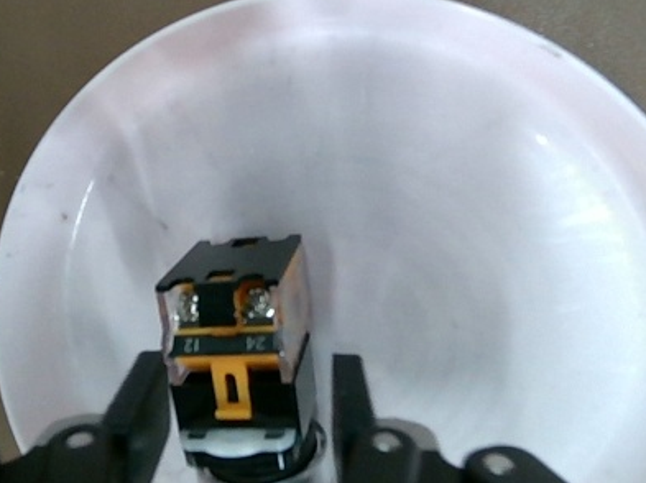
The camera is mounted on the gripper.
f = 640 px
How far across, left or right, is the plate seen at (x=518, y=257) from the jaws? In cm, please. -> Roughly 7 cm right.
